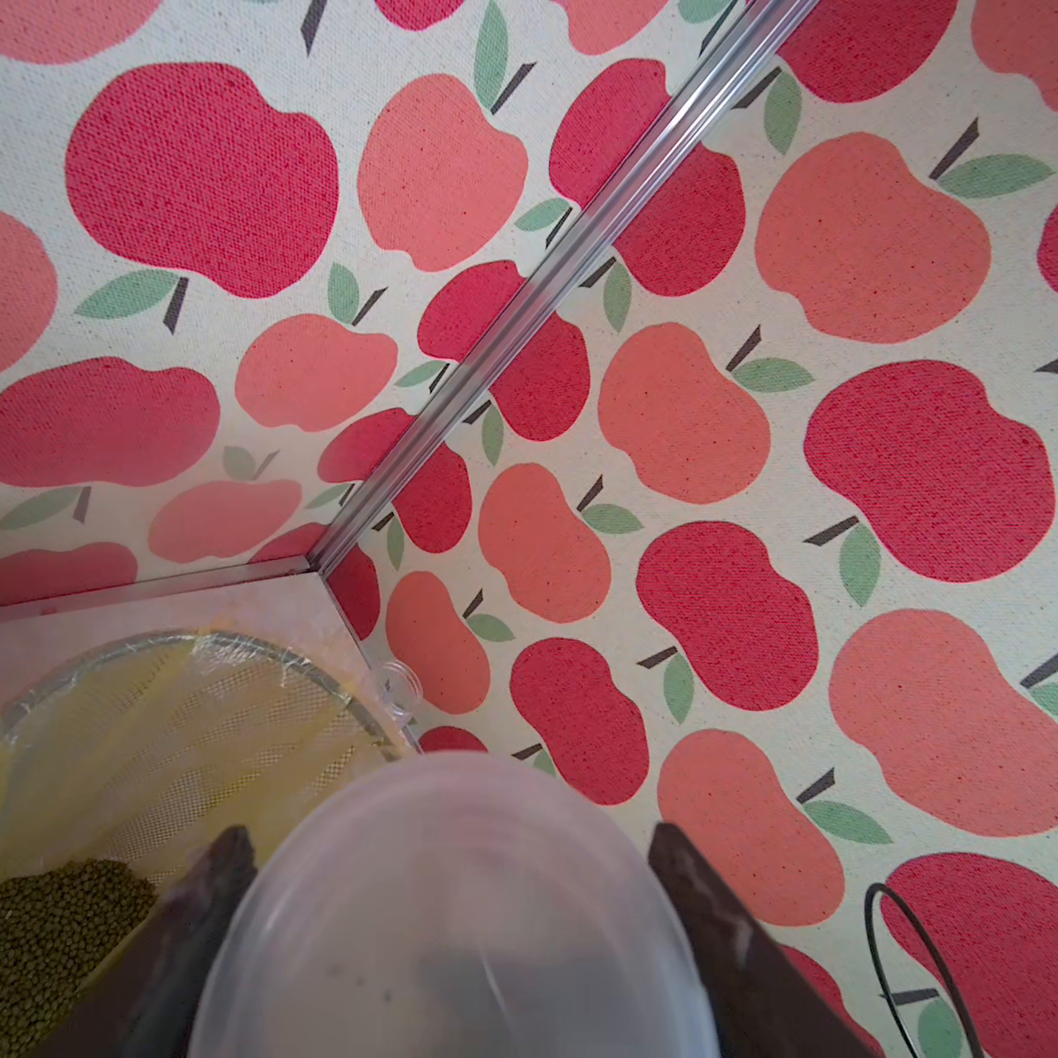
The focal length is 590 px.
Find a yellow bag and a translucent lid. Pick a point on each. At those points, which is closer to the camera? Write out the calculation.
Yellow bag: at (175, 736), depth ≈ 34.3 cm
Translucent lid: at (540, 927), depth ≈ 8.1 cm
Compare the depths: 8.1 < 34.3
Answer: translucent lid
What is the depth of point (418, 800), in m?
0.086
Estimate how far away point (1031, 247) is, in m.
0.466
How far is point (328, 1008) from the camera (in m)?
0.077
